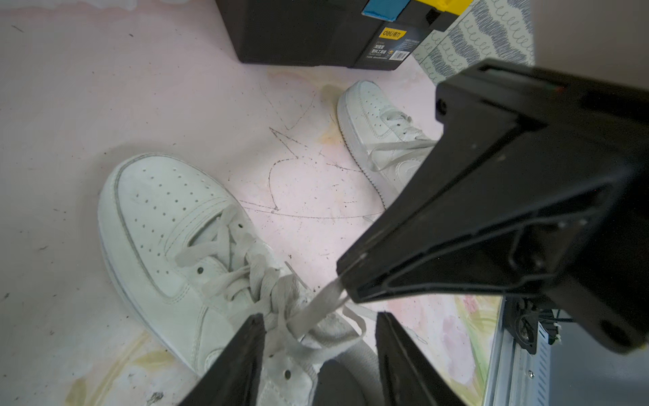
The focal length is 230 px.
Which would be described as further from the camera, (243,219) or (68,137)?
(68,137)

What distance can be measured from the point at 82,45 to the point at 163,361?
0.912ft

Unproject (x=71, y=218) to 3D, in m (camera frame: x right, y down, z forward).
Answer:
(-0.191, 0.015, 0.174)

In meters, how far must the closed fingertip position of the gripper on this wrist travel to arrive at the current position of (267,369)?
0.051

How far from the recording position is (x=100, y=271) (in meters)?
0.173

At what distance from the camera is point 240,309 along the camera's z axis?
5.37 inches

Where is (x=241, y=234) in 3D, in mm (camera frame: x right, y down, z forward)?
(-53, 23, 153)

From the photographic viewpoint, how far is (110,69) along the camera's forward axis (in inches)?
8.70

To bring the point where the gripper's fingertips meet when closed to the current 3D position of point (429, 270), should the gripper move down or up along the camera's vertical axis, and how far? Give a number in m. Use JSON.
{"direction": "up", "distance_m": 0.023}

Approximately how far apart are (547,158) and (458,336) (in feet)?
1.142

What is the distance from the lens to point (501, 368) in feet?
1.105

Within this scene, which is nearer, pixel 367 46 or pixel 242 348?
pixel 242 348

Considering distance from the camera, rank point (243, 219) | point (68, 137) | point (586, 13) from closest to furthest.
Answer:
point (586, 13) → point (243, 219) → point (68, 137)

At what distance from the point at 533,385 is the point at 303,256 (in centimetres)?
42.1

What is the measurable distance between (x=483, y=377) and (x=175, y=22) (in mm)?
590

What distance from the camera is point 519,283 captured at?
8.6cm

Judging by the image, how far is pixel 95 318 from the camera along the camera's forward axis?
0.536 ft

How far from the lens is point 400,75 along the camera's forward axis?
483 mm

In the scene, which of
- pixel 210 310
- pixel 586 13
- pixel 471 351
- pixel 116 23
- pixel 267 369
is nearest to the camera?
pixel 586 13

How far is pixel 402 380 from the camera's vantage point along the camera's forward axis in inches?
2.84

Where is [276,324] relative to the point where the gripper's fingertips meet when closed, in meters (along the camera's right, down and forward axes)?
(-0.024, 0.016, 0.032)

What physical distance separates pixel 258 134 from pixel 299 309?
8.07 inches

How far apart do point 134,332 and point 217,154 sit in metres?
0.160

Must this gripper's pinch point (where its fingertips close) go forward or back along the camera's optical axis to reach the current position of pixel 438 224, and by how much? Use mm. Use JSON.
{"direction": "back", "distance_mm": 23}

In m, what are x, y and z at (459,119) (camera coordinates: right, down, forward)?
(0.053, -0.028, 0.086)

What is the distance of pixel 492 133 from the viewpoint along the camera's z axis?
7.5 cm

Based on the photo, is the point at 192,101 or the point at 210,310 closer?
the point at 210,310
